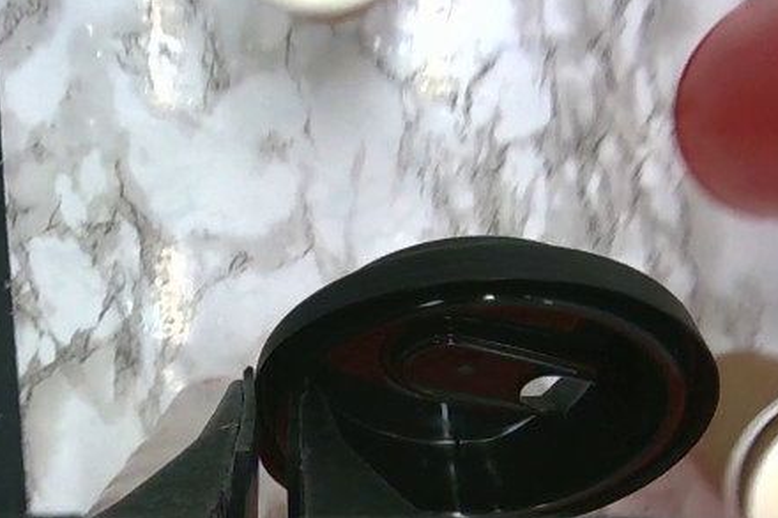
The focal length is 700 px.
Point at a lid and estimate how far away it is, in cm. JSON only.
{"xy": [504, 375], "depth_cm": 14.9}
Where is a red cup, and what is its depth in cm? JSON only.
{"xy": [771, 98], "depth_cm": 25.2}
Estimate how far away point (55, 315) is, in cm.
37.1
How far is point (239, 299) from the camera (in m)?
0.363
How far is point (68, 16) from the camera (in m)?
0.339
